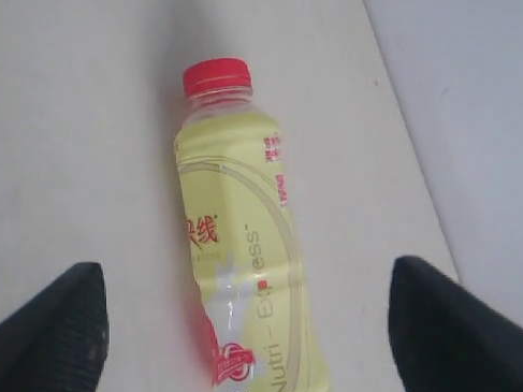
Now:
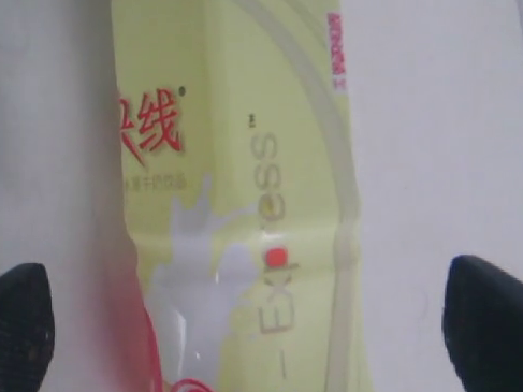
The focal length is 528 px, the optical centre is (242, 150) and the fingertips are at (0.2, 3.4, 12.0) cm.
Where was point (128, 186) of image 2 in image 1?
[194, 259]
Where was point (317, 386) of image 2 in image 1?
[286, 339]
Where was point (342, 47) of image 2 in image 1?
[283, 188]
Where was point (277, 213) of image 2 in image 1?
[260, 265]
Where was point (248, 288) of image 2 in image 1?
[251, 299]
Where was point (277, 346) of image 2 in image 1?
[266, 323]
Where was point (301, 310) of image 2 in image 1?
[275, 306]
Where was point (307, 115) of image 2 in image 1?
[270, 221]
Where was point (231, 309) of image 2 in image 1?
[245, 308]
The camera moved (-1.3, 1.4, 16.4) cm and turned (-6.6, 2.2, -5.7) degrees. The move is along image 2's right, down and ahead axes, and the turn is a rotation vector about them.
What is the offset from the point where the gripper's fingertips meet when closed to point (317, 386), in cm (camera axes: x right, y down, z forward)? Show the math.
Match in image 1: (286, 339)
Lens distortion: small
Without the rotation = (286, 339) rotated by (6.6, -2.2, 5.7) degrees = (249, 275)
Disparity in y = 275 − 386 = -111 px
Pixels from centre = 275 − 150 = 125 px
Depth = (focal length × move down − pixels from centre × move ahead) / disparity = (528 × 1.4 − 125 × 16.4) / (-111) = (739.2 − 2050) / (-111) = -1310.8 / (-111) = 11.8 cm
Right of the camera = (x − centre x) × depth / focal length = (317 − 242) × 11.8 / 528 = 1.7 cm
Down from the camera = (y − centre y) × depth / focal length = (386 − 150) × 11.8 / 528 = 5.3 cm
From the fingertips = (right, down, depth) − fingertips = (1.7, 5.3, 11.8) − (0.2, 3.4, 12.0) = (1.5, 1.9, -0.2) cm
Between the fingers? maybe
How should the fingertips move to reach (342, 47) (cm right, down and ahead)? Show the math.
Match in image 1: (283, 188)
Lens distortion: small
Without the rotation = (283, 188) rotated by (6.6, -2.2, 5.7) degrees = (262, 130)
Disparity in y = 130 − 47 = 83 px
Pixels from centre = 130 − 150 = -20 px
Depth = (focal length × move down − pixels from centre × move ahead) / disparity = (528 × 1.4 − (-20) × 16.4) / 83 = (739.2 − (-328)) / 83 = 1067.2 / 83 = 12.9 cm
Right of the camera = (x − centre x) × depth / focal length = (342 − 242) × 12.9 / 528 = 2.4 cm
Down from the camera = (y − centre y) × depth / focal length = (47 − 150) × 12.9 / 528 = -2.5 cm
From the fingertips = (right, down, depth) − fingertips = (2.4, -2.5, 12.9) − (0.2, 3.4, 12.0) = (2.2, -5.9, 0.9) cm
Between the fingers? no
